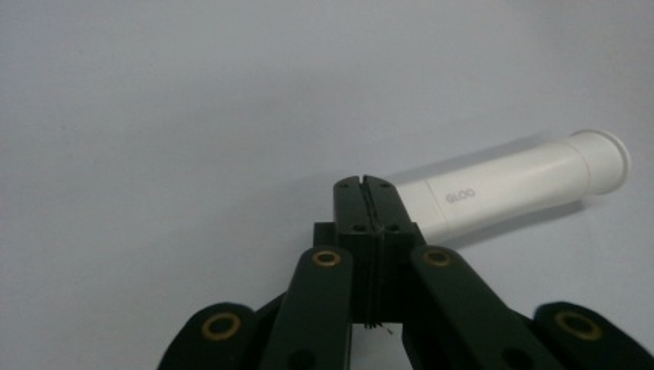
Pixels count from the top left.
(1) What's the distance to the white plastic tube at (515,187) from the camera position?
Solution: 11.9 centimetres.
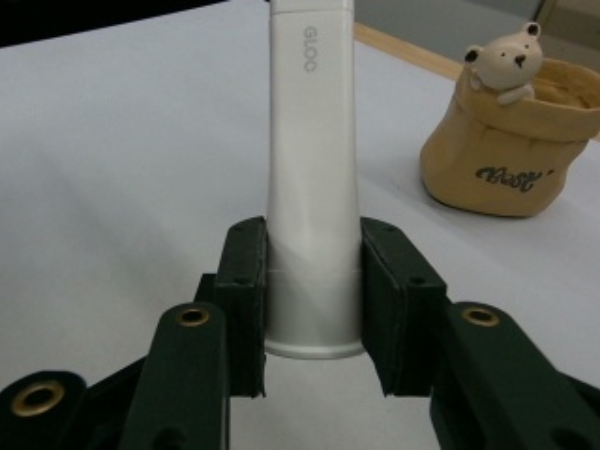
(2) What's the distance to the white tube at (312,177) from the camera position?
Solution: 7.9 centimetres.
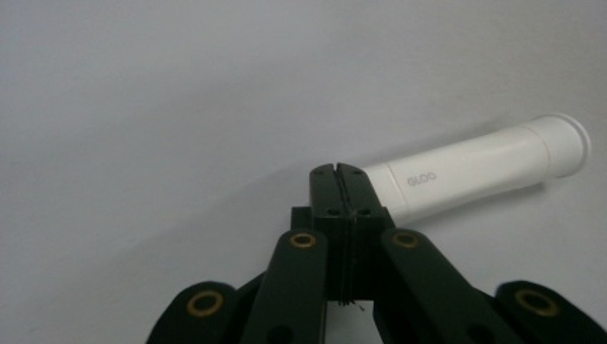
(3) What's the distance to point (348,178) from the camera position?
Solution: 9.1 centimetres.
